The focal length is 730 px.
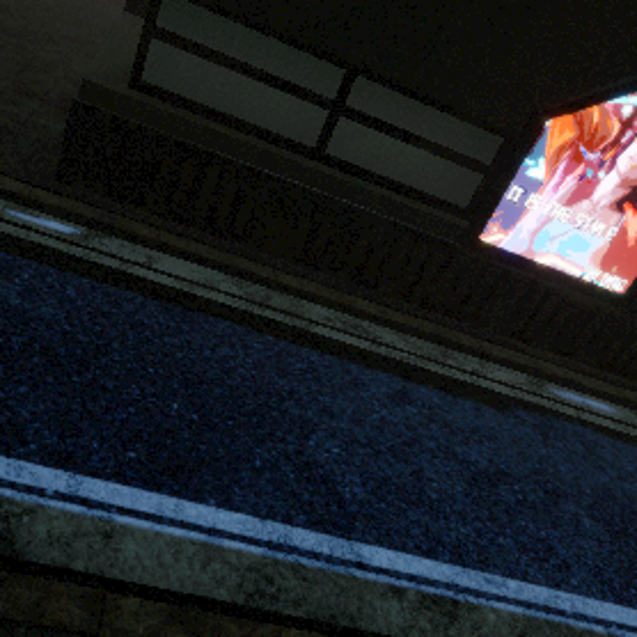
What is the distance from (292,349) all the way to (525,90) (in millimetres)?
3482

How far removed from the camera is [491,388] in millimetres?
7698

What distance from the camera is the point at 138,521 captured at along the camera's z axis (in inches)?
159

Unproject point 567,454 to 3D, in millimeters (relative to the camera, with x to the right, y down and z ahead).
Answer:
(2371, 1338, 7094)

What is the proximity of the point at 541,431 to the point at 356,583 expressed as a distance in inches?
141

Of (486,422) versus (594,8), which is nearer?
(486,422)

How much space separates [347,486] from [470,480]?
131 cm

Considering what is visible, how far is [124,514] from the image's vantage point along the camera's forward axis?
403 centimetres

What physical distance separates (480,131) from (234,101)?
2.57 meters

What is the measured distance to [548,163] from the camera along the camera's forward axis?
813 centimetres

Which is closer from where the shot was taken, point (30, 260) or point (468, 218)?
point (30, 260)

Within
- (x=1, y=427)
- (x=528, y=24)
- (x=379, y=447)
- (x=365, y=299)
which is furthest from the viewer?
(x=365, y=299)

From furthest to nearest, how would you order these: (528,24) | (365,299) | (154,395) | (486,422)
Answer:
(365,299)
(528,24)
(486,422)
(154,395)

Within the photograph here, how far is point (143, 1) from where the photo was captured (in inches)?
419

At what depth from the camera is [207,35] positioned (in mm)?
7485

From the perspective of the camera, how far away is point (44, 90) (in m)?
9.75

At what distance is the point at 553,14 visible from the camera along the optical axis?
24.5 ft

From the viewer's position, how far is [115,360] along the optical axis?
5325 mm

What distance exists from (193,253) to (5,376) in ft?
10.1

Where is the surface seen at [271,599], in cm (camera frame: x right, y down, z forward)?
(-27, 160, 396)

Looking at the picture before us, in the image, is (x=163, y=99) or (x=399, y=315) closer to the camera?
(x=163, y=99)

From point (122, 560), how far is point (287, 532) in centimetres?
113

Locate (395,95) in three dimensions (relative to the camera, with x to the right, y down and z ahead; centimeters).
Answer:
(74, -217, 796)
